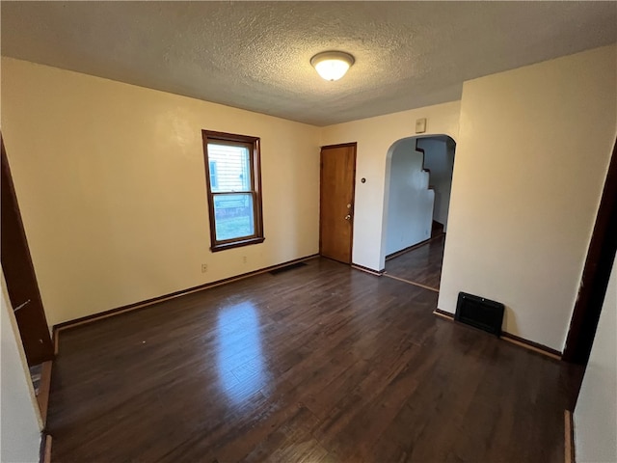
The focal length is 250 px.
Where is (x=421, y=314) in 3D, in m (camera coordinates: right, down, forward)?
(1.26, 0.93, 2.82)

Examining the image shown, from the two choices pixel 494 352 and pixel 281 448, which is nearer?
pixel 281 448

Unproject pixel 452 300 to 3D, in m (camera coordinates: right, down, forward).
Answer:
(1.55, 0.74, 2.72)

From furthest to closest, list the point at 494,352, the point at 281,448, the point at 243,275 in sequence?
1. the point at 243,275
2. the point at 494,352
3. the point at 281,448

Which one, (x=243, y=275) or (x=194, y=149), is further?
(x=243, y=275)

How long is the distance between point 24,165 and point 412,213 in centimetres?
549

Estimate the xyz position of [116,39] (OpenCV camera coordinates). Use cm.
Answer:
(-130, -130, 171)

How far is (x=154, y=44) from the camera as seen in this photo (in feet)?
5.85

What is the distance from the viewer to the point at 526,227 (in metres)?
2.19

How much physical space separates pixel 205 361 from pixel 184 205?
1.84 meters

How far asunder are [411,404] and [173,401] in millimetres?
1601

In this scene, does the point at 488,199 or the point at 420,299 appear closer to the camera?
the point at 488,199

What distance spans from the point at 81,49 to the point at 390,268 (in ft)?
14.4

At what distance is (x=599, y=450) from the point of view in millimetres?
1061

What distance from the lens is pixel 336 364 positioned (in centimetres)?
206

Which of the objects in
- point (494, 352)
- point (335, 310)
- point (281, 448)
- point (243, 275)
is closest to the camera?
point (281, 448)

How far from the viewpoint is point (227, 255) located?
361 cm

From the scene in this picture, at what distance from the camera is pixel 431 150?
6.03m

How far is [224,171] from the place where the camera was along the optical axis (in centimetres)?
349

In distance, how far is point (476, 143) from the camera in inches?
92.9

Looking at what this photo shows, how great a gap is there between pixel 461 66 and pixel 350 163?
2.13 m

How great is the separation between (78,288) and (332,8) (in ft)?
10.7

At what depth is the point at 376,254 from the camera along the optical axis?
3.97 m
